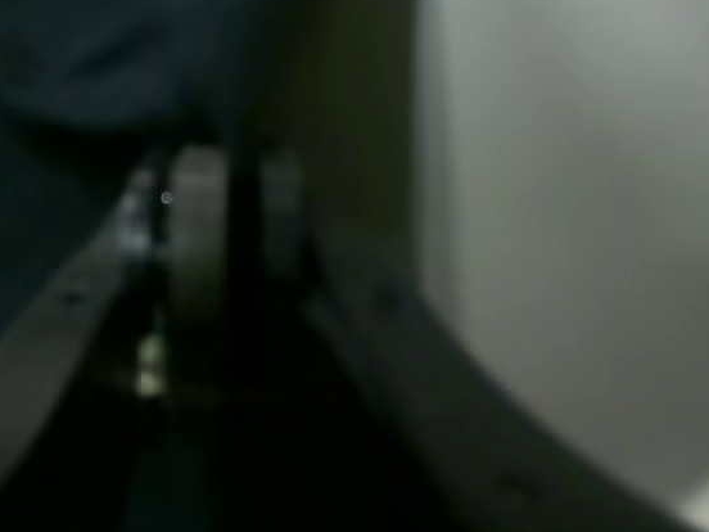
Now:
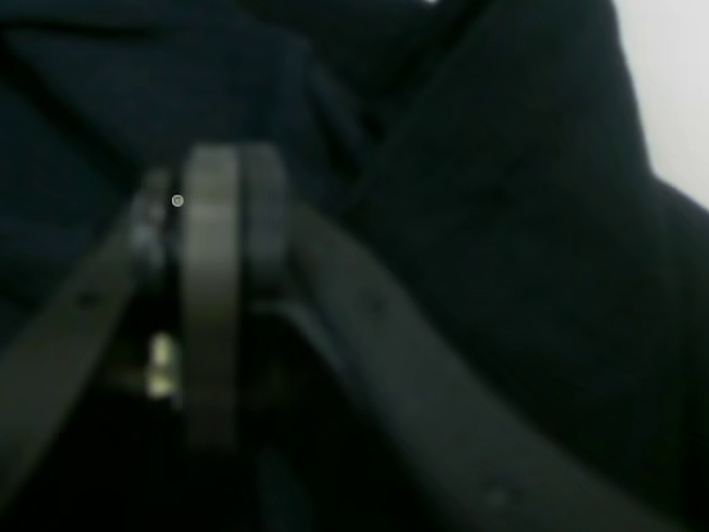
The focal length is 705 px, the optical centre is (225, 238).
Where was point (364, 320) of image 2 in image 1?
on the gripper
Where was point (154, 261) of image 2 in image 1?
on the gripper
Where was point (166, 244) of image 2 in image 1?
on the gripper
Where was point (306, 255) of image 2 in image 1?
on the gripper
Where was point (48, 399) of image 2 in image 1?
on the gripper
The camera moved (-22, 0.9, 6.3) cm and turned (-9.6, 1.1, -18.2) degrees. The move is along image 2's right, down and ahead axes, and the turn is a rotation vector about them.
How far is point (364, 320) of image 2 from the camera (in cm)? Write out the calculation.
Match in image 1: it moves with the camera, so can't triangulate
Estimated depth ≈ 8.0 cm
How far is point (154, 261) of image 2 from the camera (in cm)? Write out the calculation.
Match in image 1: it moves with the camera, so can't triangulate
Estimated depth ≈ 9.4 cm
